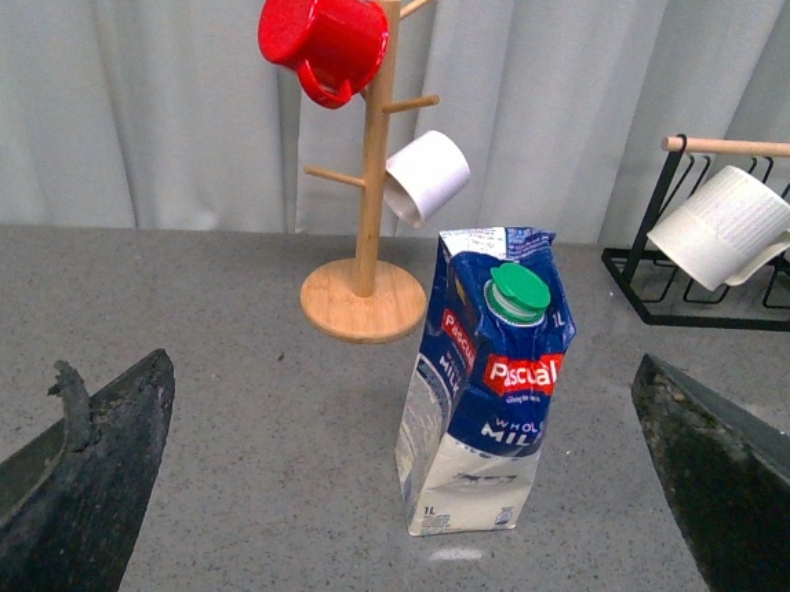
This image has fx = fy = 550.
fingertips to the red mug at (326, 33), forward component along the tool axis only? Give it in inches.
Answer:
12.8 in
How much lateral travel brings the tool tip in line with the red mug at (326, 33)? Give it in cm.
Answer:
2.4 cm left
